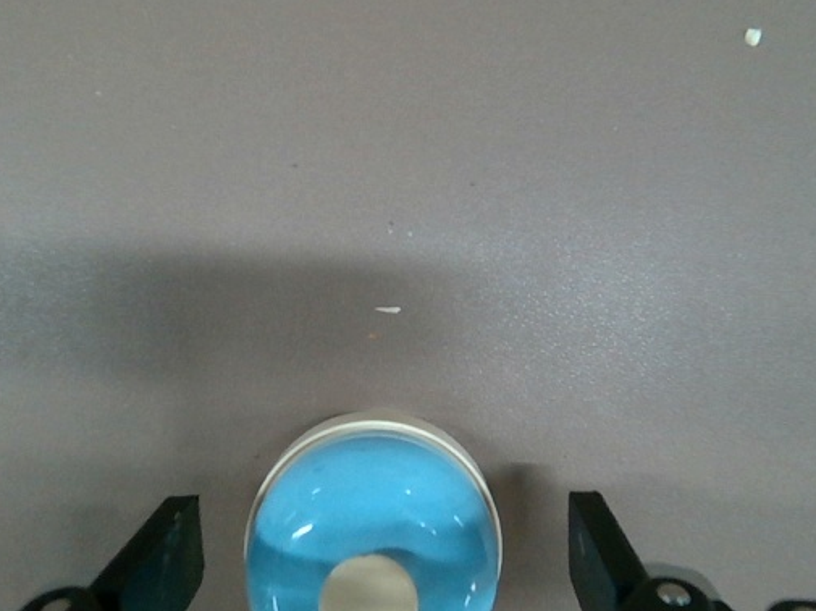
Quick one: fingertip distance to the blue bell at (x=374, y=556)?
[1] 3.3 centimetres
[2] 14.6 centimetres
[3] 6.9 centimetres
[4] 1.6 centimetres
1

